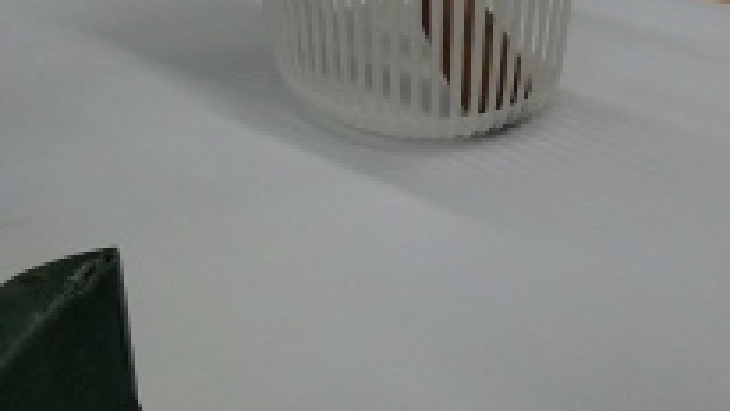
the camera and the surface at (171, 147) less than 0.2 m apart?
no

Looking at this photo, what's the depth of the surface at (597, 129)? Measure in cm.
29.8 cm

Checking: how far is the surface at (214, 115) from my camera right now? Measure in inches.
12.8 in

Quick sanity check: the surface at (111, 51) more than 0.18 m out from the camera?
yes

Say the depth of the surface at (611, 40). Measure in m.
0.363 m

